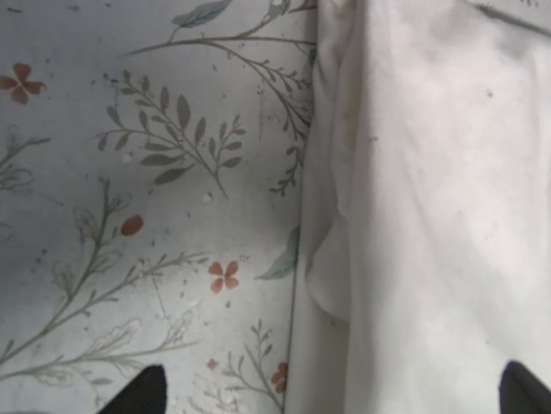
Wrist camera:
**distance from camera to pixel (74, 317)? Report lengths in cm. Leave out the unit.**
14.6

**How far away from the viewer does pixel (468, 370) sit? Report lengths in cm. Leave out the unit.**
15.3

**At what distance from the camera does pixel (126, 410) appear? Report lengths in cm. Leave out the unit.**
8.6

**depth of pixel (483, 53)
Report lengths in cm. Leave out the unit.**
15.0

**Quick one: depth of pixel (160, 260)? Report lengths in cm. Leave out the unit.**
15.3

**how far away is pixel (510, 33) from the camera in this shot
Report lengths in cm. Leave out the unit.**
15.8

